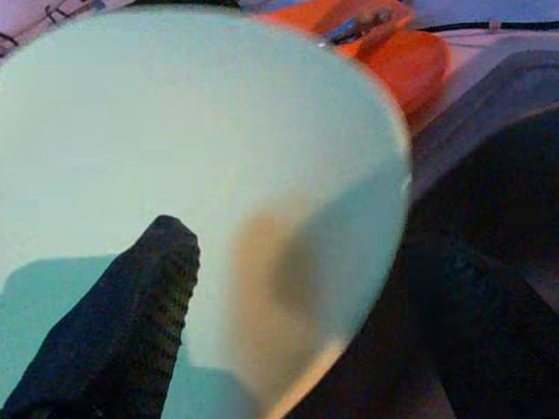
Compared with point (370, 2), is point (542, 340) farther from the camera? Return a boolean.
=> False
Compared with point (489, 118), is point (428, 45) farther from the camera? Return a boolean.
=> True
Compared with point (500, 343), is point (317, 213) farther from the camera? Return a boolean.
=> True
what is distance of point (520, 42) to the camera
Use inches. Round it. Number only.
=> 14
